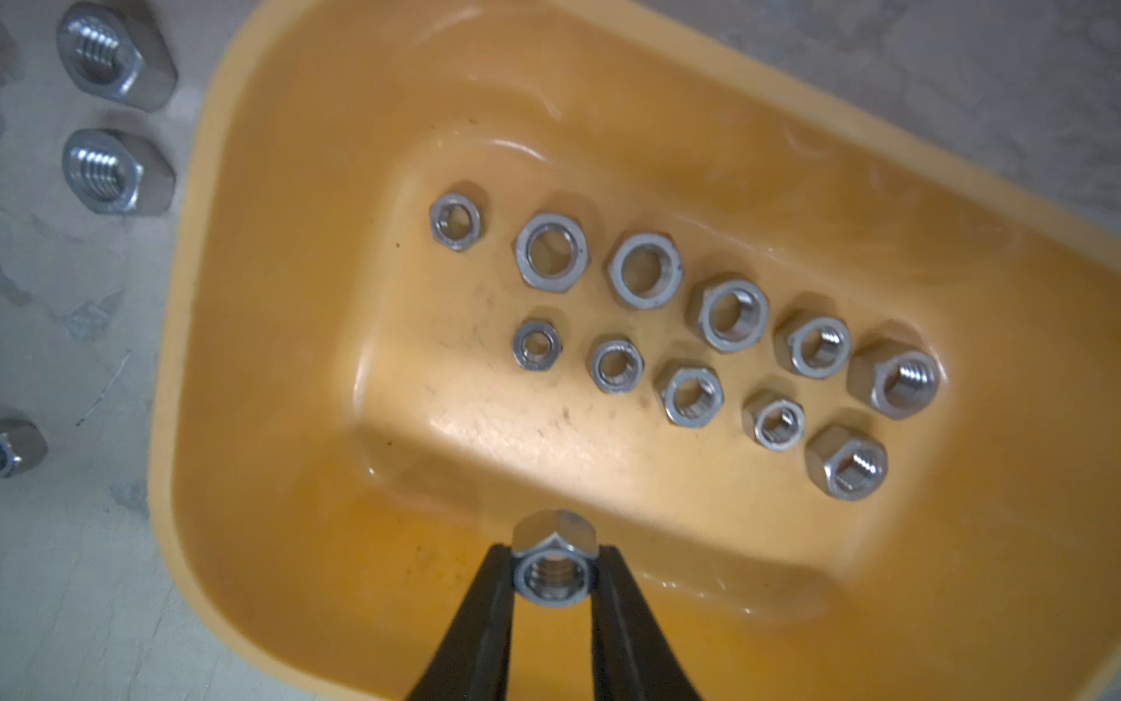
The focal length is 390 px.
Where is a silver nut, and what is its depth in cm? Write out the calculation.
Pixel: (846, 458)
Opposite edges: (829, 495), (861, 432)
Size in pixels = sqrt((861 - 829)**2 + (495 - 432)**2) = 71 px
Real size ~ 2.6 cm
Distance = focal length * real size / size in pixels = 390 * 2.6 / 71 = 14.3 cm
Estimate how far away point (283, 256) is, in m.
0.104
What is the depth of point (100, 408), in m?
0.160
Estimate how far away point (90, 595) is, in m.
0.178
